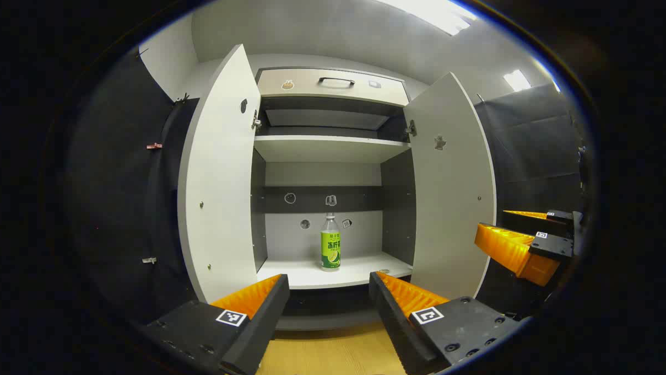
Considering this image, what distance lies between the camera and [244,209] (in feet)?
1.197

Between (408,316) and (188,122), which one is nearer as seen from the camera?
(408,316)

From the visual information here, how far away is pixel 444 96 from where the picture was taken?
0.317 meters

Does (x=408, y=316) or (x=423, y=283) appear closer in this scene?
(x=408, y=316)

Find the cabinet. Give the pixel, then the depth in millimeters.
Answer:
[328,151], 589 millimeters

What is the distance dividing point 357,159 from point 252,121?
43.4 cm

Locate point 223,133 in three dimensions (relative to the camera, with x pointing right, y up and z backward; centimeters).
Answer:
(-18.7, 10.8, -25.0)

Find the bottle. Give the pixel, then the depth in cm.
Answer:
[330, 244], 51.6 cm

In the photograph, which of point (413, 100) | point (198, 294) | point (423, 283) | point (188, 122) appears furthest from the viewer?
point (188, 122)

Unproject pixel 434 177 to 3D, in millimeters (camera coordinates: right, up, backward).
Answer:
(262, 30, -402)

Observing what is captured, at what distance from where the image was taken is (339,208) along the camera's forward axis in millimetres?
715

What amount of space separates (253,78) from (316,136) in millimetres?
264

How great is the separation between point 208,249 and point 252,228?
28.7 cm

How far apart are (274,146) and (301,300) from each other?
67.3 centimetres

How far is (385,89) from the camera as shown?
506mm

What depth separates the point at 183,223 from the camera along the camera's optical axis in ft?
0.481

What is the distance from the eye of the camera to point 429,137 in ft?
1.346

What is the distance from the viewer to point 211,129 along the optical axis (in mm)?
204

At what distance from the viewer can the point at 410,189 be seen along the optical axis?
0.543m
